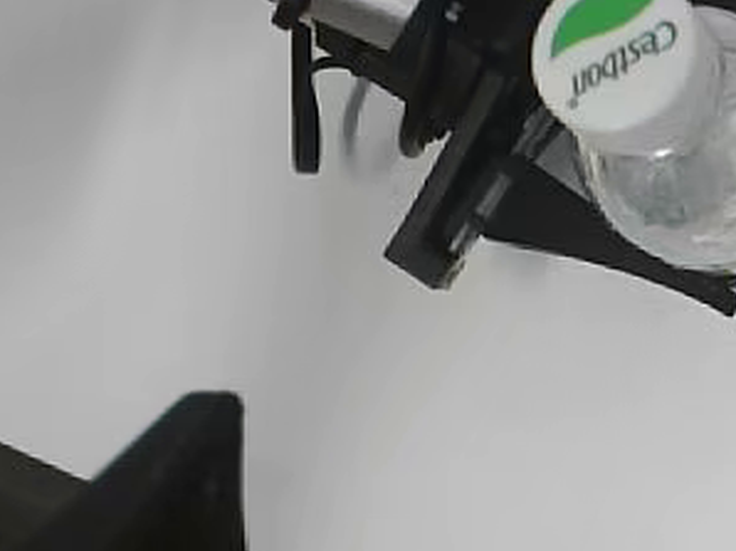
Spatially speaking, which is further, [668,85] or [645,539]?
[645,539]

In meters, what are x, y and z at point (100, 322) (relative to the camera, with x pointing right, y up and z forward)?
(-0.102, -0.018, 0.490)

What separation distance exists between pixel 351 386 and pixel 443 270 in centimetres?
10.5

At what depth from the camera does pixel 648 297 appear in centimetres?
37.8

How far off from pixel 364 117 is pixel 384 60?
118 mm

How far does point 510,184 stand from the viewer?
0.324 metres

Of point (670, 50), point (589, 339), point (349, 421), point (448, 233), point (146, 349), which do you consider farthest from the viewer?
point (146, 349)

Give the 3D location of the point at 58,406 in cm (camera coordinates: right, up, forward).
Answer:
(-11.9, -5.0, 49.6)

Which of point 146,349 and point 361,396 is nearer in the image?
point 361,396

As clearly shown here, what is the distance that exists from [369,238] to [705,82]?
0.757ft

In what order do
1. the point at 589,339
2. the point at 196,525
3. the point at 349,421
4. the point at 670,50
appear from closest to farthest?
the point at 196,525 → the point at 670,50 → the point at 589,339 → the point at 349,421

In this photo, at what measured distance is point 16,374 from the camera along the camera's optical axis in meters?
0.509

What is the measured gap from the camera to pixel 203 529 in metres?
0.109

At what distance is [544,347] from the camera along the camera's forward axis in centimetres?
39.5

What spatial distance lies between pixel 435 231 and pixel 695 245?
0.096 m

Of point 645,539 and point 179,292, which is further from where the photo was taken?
point 179,292

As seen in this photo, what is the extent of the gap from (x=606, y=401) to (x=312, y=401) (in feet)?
0.362

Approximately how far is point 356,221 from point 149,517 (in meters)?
0.341

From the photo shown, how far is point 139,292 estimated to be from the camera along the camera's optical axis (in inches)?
18.95

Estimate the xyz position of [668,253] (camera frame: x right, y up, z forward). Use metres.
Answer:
(0.067, 0.005, 0.264)

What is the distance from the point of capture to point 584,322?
38.9 centimetres

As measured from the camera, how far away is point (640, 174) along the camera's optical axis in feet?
0.776

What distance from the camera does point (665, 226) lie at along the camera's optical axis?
0.253m
